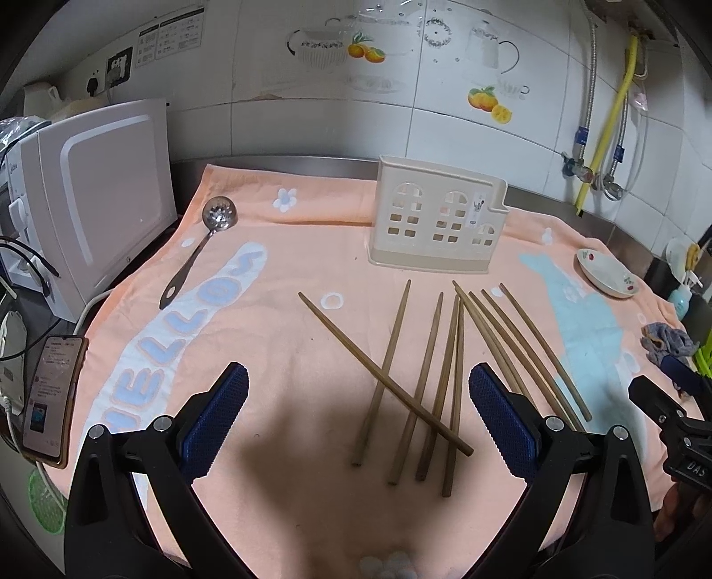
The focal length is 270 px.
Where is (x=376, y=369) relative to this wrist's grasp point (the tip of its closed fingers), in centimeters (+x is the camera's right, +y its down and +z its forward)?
(1.6, 3.8, 10.6)

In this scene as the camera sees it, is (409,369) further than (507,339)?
No

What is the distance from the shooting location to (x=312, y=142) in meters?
0.439

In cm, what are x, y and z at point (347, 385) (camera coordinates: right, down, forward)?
(-1.0, 8.2, 22.1)

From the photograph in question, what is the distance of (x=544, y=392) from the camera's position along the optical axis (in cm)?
22.1

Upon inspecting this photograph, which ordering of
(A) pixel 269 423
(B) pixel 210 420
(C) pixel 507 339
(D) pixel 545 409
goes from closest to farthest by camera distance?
1. (B) pixel 210 420
2. (A) pixel 269 423
3. (D) pixel 545 409
4. (C) pixel 507 339

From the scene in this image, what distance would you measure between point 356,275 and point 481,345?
17.8cm

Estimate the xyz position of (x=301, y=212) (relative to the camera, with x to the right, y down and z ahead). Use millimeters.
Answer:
(-101, -133, 460)

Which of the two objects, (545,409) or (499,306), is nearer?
(545,409)

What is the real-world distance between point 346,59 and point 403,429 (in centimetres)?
52.5

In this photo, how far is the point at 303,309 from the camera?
29.2cm

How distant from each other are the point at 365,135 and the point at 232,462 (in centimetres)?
49.8

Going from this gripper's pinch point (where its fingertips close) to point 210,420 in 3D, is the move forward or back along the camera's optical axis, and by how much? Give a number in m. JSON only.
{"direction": "back", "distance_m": 0.058}

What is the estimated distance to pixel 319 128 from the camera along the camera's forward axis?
42.4 centimetres

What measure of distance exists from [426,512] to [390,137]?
520 millimetres

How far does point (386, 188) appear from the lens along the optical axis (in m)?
0.319

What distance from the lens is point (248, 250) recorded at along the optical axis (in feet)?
1.263

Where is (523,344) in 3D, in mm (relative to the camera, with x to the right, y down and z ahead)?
(193, 66, 277)

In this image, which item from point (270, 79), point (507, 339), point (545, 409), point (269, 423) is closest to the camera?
point (269, 423)

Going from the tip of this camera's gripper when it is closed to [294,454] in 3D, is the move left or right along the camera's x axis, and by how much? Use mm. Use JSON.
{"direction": "left", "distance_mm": 46}

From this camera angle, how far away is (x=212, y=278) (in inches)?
12.63

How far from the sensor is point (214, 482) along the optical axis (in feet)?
0.445

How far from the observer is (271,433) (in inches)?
6.97

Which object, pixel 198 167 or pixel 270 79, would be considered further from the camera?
pixel 198 167

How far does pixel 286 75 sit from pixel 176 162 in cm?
27.1

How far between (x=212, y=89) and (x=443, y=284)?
530mm

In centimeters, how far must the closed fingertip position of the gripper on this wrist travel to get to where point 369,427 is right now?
9.4
